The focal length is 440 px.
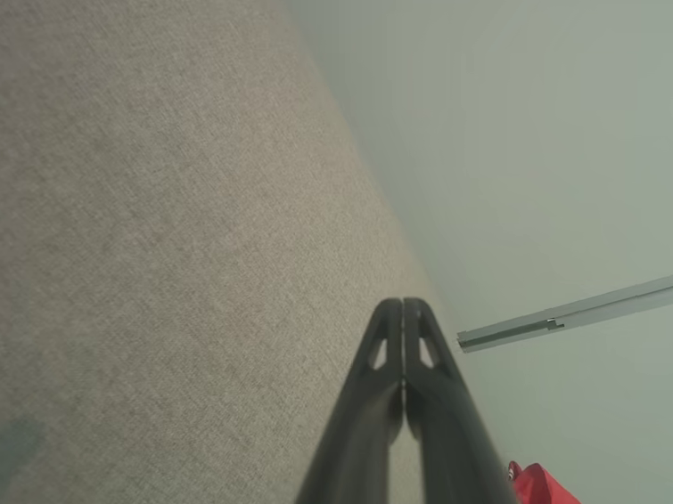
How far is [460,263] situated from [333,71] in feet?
1.382

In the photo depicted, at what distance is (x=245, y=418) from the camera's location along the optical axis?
0.209 m

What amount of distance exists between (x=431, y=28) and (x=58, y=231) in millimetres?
644

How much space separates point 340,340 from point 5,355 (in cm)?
18.0

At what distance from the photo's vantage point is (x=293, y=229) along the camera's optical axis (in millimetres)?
289

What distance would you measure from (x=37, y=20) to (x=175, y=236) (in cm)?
9.6

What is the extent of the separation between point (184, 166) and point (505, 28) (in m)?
0.601

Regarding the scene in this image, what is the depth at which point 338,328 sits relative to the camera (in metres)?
0.294

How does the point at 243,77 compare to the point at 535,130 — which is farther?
the point at 535,130

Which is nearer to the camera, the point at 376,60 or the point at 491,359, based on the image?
the point at 376,60

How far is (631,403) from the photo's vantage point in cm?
92.7

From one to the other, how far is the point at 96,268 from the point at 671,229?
891 millimetres

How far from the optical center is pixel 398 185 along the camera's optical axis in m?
0.804

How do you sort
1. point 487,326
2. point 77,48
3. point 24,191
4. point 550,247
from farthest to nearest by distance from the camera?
point 487,326
point 550,247
point 77,48
point 24,191

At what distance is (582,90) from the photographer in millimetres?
651

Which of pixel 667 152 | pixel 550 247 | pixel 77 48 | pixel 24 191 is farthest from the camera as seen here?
pixel 550 247

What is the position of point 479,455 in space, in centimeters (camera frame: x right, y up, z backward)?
(2.1, -3.0, -5.9)

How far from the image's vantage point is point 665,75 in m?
0.607

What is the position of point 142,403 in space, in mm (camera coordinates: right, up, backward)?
(-73, -58, -174)

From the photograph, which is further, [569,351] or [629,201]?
[569,351]

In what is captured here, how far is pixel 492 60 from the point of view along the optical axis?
665 millimetres

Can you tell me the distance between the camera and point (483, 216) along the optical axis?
2.617 ft

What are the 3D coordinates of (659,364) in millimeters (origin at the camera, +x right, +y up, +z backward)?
(717, -251, -855)
